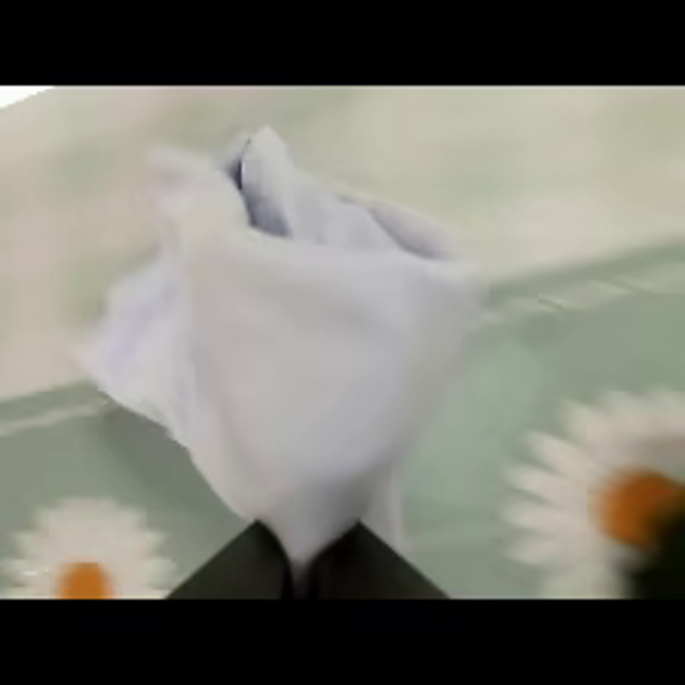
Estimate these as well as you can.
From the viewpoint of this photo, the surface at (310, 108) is 40 cm away.
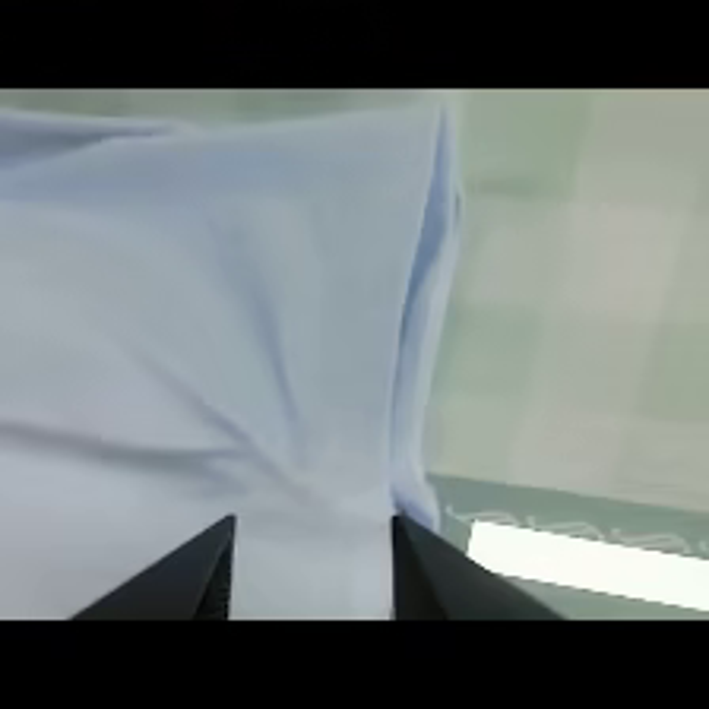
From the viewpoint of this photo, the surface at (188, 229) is 28 cm away.
